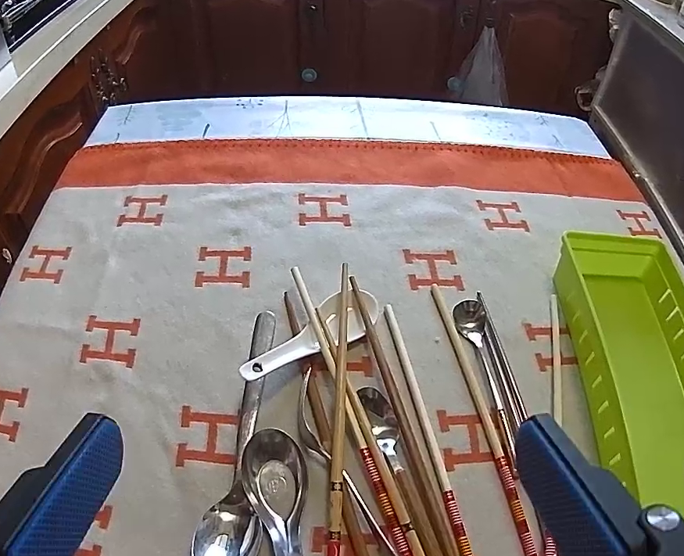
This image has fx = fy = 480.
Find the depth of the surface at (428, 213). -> By my estimate, the surface at (428, 213) is 447 millimeters from the camera.
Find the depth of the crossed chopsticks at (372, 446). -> By my estimate, the crossed chopsticks at (372, 446) are 289 millimeters from the camera.
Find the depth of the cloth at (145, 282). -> By my estimate, the cloth at (145, 282) is 376 millimeters from the camera.
